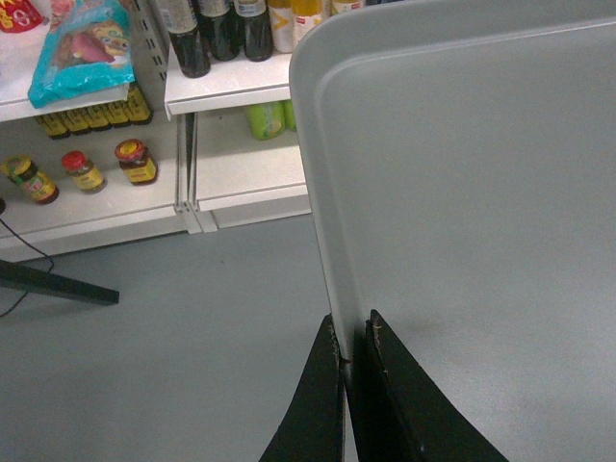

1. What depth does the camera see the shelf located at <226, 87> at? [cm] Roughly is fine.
84 cm
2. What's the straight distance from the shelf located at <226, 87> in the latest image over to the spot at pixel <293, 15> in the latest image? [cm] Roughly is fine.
20 cm
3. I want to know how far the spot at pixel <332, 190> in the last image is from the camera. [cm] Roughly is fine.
13 cm
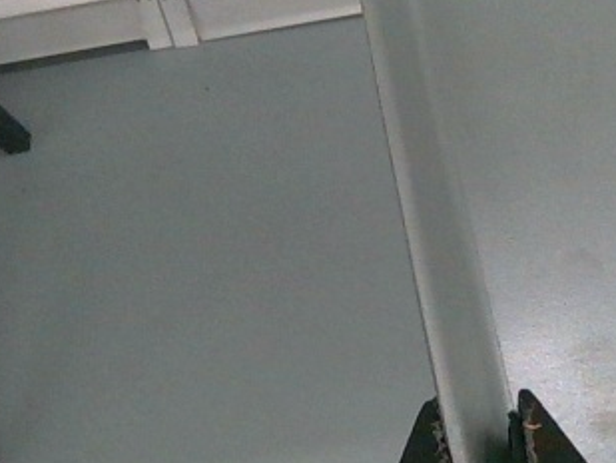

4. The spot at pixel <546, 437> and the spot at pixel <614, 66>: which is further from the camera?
the spot at pixel <614, 66>
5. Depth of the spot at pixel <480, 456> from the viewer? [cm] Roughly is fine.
9 cm
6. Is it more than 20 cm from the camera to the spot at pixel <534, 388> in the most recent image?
no
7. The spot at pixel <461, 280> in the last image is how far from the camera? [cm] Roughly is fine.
11 cm
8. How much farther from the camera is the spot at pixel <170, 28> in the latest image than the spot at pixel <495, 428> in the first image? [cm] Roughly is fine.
131 cm
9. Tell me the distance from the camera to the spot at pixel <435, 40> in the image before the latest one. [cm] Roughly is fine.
16 cm
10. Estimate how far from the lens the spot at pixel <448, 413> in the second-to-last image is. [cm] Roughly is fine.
7 cm
